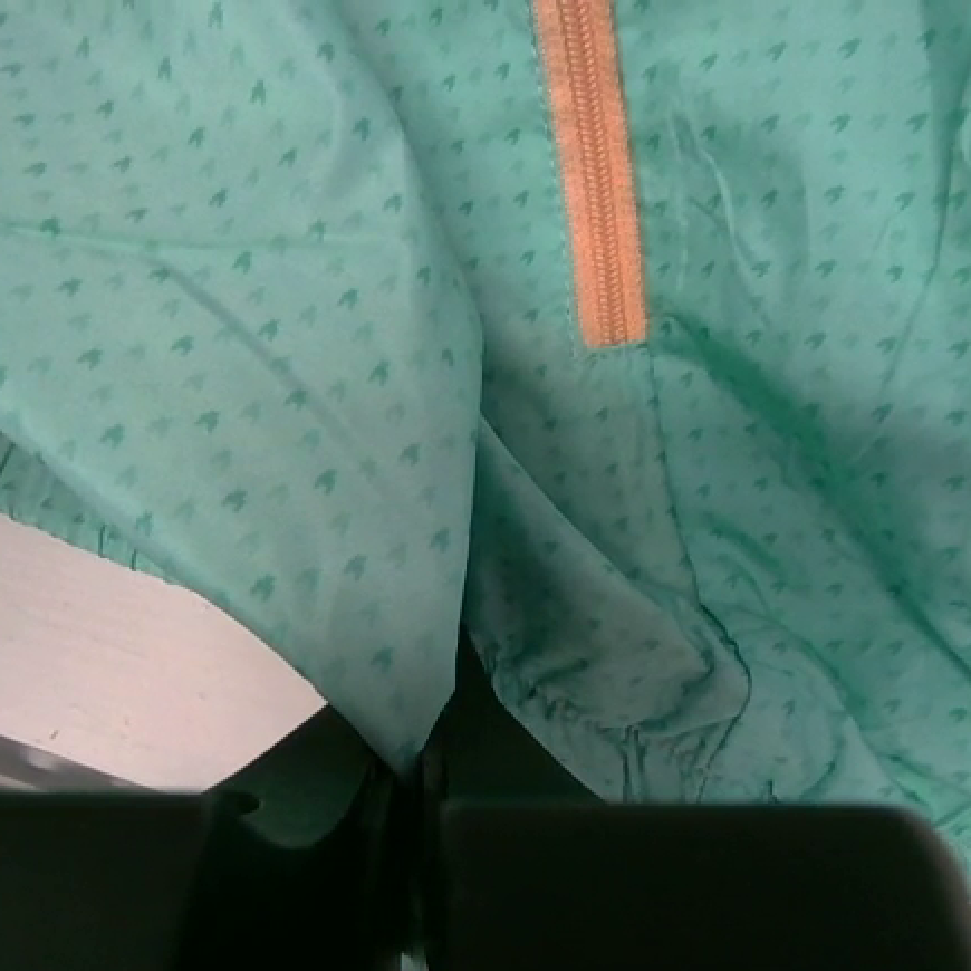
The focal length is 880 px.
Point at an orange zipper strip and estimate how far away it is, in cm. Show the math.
Location: (603, 206)
Edges: (562, 174), (631, 166)
Span in the image = sqrt((631 - 562)^2 + (174 - 166)^2) = 69 px
Physical span ≈ 1.0 cm
Depth = focal length * physical span / span in the image = 880 * 1.0 / 69 = 12.8 cm
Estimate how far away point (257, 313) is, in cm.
11.9
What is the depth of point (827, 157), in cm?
12.2
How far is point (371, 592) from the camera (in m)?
0.111
